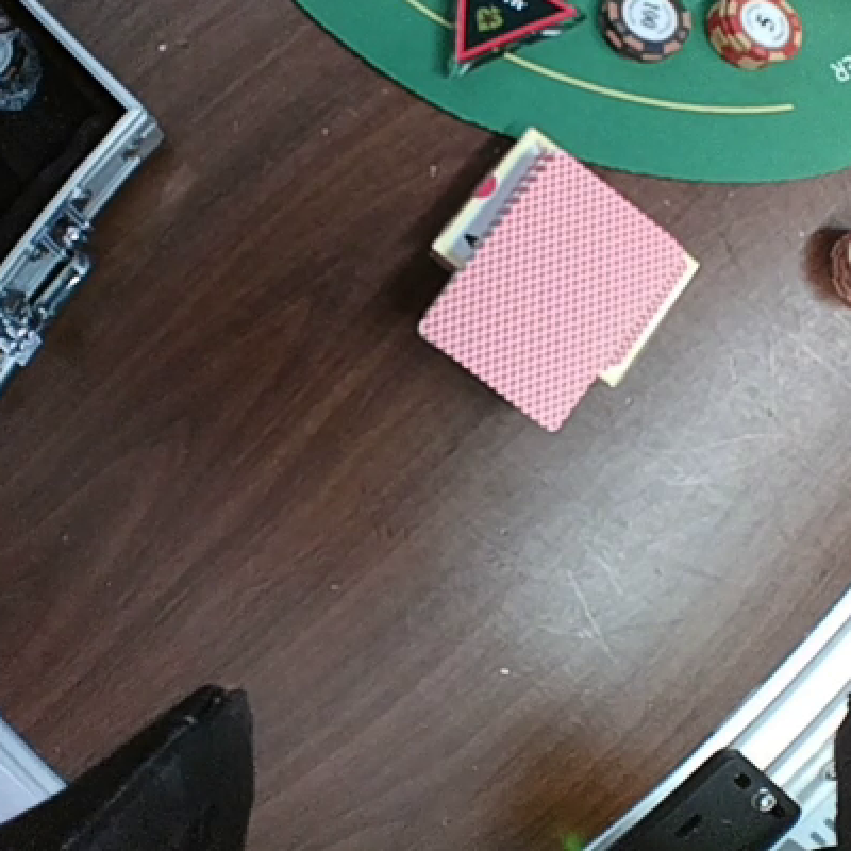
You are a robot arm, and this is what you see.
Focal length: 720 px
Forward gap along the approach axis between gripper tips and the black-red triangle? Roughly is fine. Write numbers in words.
Twenty-six centimetres.
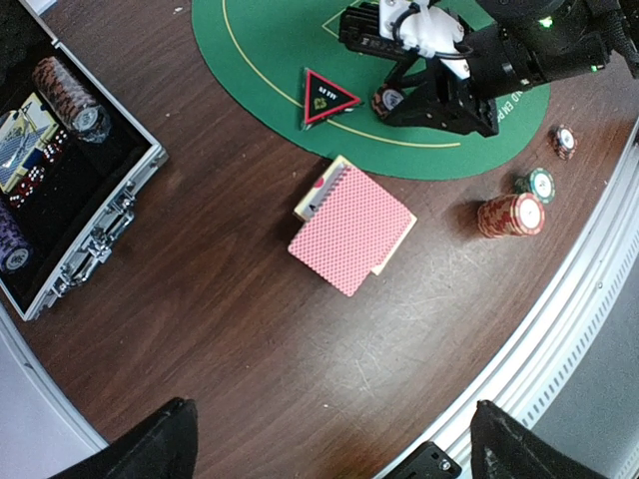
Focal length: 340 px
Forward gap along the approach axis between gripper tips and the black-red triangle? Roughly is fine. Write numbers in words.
Twenty-six centimetres.
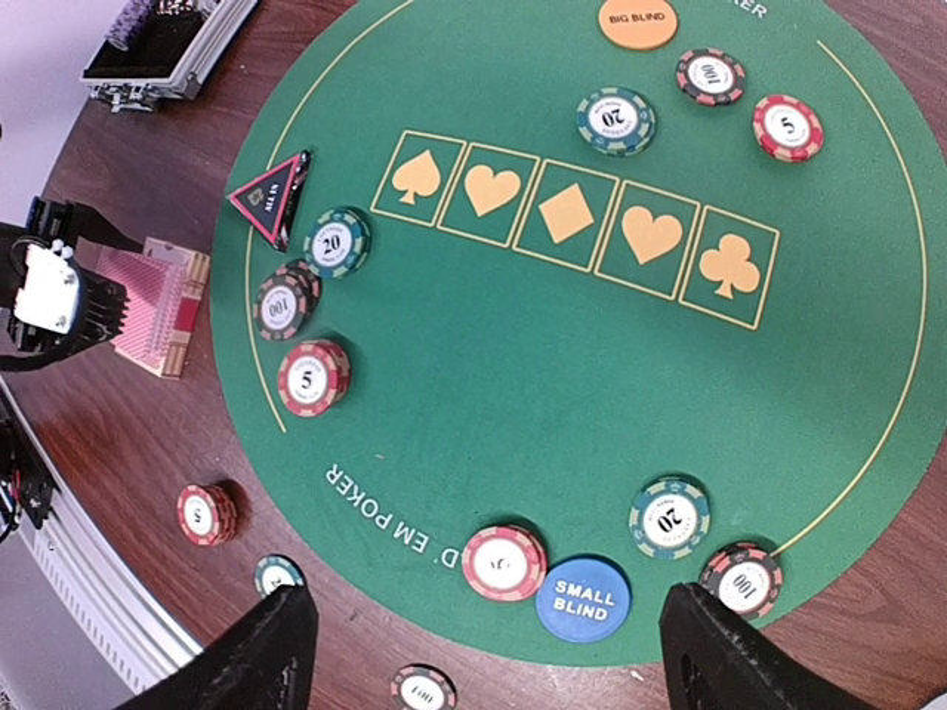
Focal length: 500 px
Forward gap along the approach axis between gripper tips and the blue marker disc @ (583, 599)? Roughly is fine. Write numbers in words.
Ten centimetres.
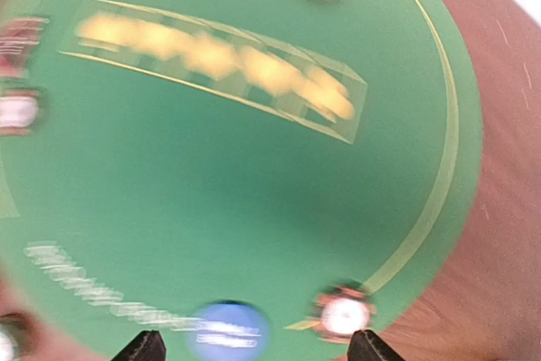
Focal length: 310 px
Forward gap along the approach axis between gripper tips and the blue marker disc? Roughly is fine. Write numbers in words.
Eight centimetres.
